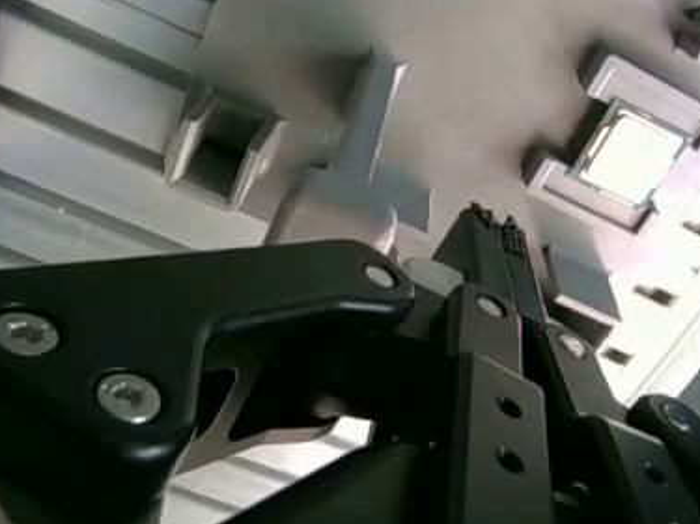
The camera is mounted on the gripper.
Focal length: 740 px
Report the depth value at the surface at <38, 316>. Roughly is fine. Say it as you would aloud. Eight centimetres
The surface at <331, 409> is how far from the surface at <38, 316>? Roughly is fine. Say it as you would aloud. Four centimetres
Which of the surface at <331, 409> and the surface at <238, 92> is at the greater distance from the camera? The surface at <238, 92>
Say the depth of the surface at <572, 15>. Roughly is fine. Say it as you would aloud. Twenty-eight centimetres
What depth would a depth sensor at the camera report for the surface at <622, 131>? Roughly is fine. Say it as you would aloud. Twenty-nine centimetres
